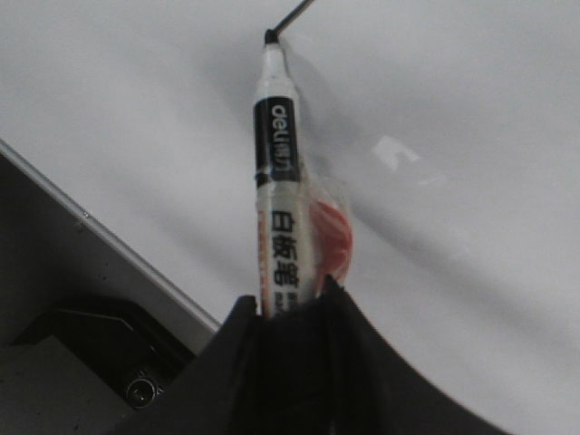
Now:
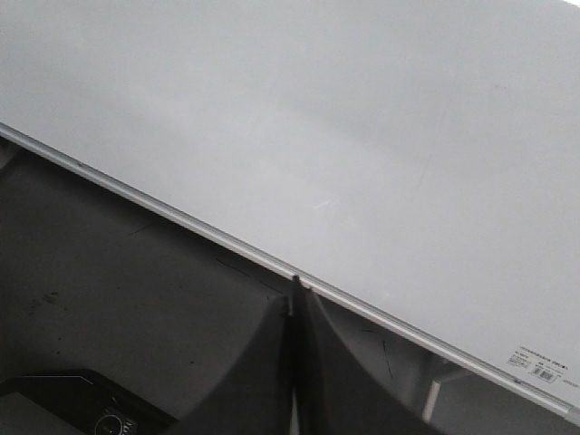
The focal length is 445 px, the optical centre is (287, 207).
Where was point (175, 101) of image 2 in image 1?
[230, 210]
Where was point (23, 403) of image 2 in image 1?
[55, 357]
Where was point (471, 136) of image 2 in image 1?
out of view
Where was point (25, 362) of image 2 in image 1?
[72, 280]
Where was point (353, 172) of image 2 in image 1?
out of view
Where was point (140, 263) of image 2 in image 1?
hidden
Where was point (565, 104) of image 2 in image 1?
out of view
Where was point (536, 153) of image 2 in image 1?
out of view
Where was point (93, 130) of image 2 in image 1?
[103, 185]
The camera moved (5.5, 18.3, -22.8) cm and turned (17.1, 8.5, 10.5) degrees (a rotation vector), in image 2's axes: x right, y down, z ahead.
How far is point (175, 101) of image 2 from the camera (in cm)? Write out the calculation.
Same point in image 1: (230, 210)
Lens distortion: small
With the camera's turn undone = (230, 210) rotated by (-17.1, -8.5, -10.5) degrees = (171, 367)
Parallax in y = 367 − 101 = 266 px
Pixels from centre = 367 − 207 = 160 px
Depth = (focal length × move down − pixels from centre × move ahead) / parallax = (445 × 18.3 − 160 × (-22.8)) / 266 = (8143.5 − (-3648)) / 266 = 11791.5 / 266 = 44.3 cm
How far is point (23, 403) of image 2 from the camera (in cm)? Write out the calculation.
Same point in image 1: (55, 357)
Lens distortion: small
With the camera's turn undone = (55, 357) rotated by (-17.1, -8.5, -10.5) degrees = (-38, 618)
Parallax in y = 618 − 403 = 215 px
Pixels from centre = 618 − 207 = 411 px
Depth = (focal length × move down − pixels from centre × move ahead) / parallax = (445 × 18.3 − 411 × (-22.8)) / 215 = (8143.5 − (-9370.8)) / 215 = 17514.3 / 215 = 81.5 cm
